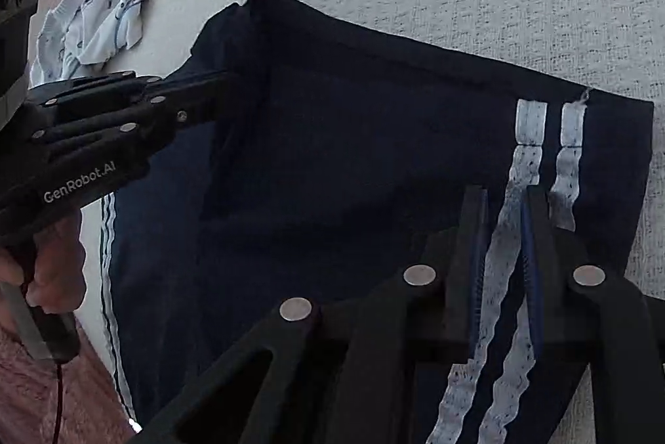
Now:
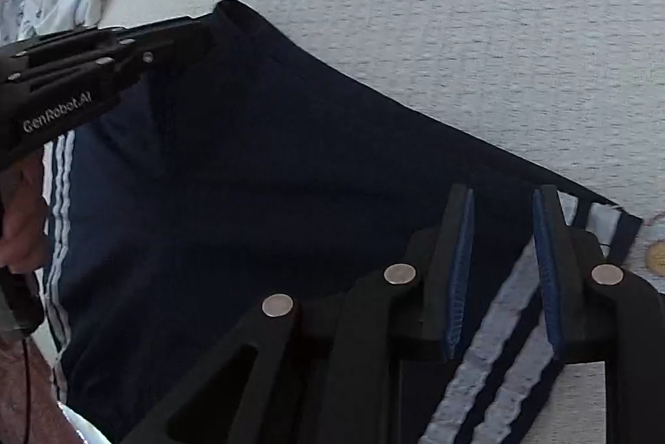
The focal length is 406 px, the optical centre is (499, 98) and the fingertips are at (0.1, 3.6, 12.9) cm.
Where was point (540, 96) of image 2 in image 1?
[590, 16]
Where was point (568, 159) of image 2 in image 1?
[630, 78]
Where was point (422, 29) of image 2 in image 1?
out of view
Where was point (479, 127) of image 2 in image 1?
[529, 57]
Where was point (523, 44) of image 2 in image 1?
out of view
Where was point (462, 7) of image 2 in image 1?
out of view
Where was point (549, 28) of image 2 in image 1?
out of view
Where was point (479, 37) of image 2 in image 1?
out of view
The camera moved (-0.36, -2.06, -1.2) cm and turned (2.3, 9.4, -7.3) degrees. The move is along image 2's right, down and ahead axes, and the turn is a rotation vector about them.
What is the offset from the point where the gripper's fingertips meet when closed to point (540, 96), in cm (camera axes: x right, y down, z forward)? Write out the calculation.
Same point in image 1: (590, 16)
Lens distortion: small
With the camera's turn undone = (590, 16) rotated by (-2.3, -9.4, 7.3) degrees = (530, 42)
Parallax in y = 42 - 96 = -54 px
Pixels from centre = 42 - 98 = -56 px
Depth = (focal length * move down - pixels from centre * move ahead) / parallax = (406 * (-2.06) - (-56) * (-1.2)) / (-54) = (-836.36 - 67.2) / (-54) = -903.56 / (-54) = 16.7 cm
Right of the camera = (x - centre x) * depth / focal length = (540 - 499) * 16.7 / 406 = 1.7 cm
Down from the camera = (y - centre y) * depth / focal length = (96 - 98) * 16.7 / 406 = -0.1 cm
Offset = (right, down, depth) - fingertips = (1.7, -0.1, 16.7) - (0.1, 3.6, 12.9) = (1.6, -3.7, 3.8) cm
If I closed now, would that point be between the fingertips? no
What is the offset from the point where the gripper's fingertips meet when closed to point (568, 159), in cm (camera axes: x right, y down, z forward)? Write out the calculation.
Same point in image 1: (630, 78)
Lens distortion: small
With the camera's turn undone = (630, 78) rotated by (-2.3, -9.4, 7.3) degrees = (560, 107)
Parallax in y = 107 - 159 = -52 px
Pixels from centre = 107 - 98 = 9 px
Depth = (focal length * move down - pixels from centre * move ahead) / parallax = (406 * (-2.06) - 9 * (-1.2)) / (-52) = (-836.36 - (-10.8)) / (-52) = -825.56 / (-52) = 15.9 cm
Right of the camera = (x - centre x) * depth / focal length = (568 - 499) * 15.9 / 406 = 2.7 cm
Down from the camera = (y - centre y) * depth / focal length = (159 - 98) * 15.9 / 406 = 2.4 cm
Offset = (right, down, depth) - fingertips = (2.7, 2.4, 15.9) - (0.1, 3.6, 12.9) = (2.6, -1.2, 3.0) cm
If I closed now, would that point be between the fingertips? no
